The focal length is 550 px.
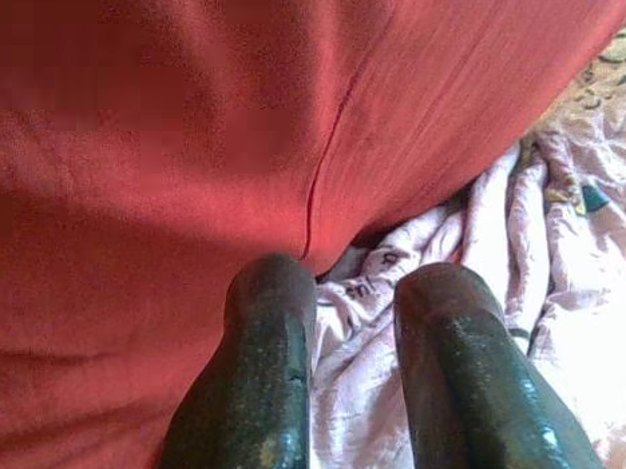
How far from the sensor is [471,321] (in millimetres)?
75

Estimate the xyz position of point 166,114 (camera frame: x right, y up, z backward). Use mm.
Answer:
(-30, 25, -111)

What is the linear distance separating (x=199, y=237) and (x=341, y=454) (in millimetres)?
257

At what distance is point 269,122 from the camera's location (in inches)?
5.51

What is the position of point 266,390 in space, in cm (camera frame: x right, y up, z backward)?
(-0.6, -1.8, -6.2)

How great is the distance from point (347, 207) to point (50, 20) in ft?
0.55

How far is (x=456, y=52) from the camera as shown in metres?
0.23

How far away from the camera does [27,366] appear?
0.13 metres

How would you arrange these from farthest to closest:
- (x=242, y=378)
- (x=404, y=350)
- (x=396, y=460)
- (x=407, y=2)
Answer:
(x=396, y=460), (x=407, y=2), (x=404, y=350), (x=242, y=378)

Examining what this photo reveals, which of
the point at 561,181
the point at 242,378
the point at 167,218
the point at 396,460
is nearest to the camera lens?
the point at 242,378

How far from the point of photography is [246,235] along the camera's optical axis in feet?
0.55

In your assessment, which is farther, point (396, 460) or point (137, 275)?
point (396, 460)

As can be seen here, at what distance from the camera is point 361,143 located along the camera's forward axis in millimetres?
208

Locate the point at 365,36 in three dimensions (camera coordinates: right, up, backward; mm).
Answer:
(14, 54, -150)

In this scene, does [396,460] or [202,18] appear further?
[396,460]

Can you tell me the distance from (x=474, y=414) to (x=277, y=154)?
0.11 m

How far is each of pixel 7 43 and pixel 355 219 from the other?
0.684 feet

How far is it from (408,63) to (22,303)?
0.14 metres

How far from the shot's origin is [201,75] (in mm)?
111

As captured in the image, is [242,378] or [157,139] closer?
[242,378]

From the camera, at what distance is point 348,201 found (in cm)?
23.6

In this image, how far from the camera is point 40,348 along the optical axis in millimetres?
133

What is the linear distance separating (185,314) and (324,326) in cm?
21.9
